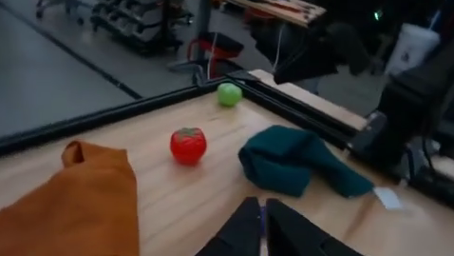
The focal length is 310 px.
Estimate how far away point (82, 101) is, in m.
2.266
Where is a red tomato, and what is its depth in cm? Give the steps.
Position in the image: (188, 140)
Edges: (170, 146), (206, 146)
Apparent span = 206 - 170 = 36 px
Physical span ≈ 5.2 cm
Depth = focal length × physical span / apparent span = 310 × 5.2 / 36 = 44.8 cm
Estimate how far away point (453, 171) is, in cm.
59.7
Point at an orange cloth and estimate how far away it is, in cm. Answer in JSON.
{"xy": [66, 231], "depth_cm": 30.4}
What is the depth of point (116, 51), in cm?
314.6
